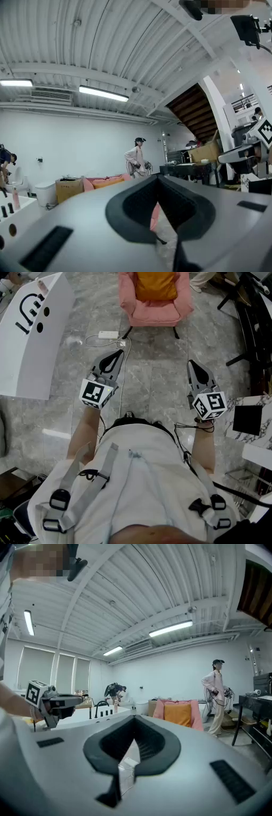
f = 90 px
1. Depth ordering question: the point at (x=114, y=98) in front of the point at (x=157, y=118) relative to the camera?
Yes.
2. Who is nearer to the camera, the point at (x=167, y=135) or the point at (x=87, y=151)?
The point at (x=87, y=151).
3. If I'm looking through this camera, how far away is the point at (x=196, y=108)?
Approx. 241 cm.
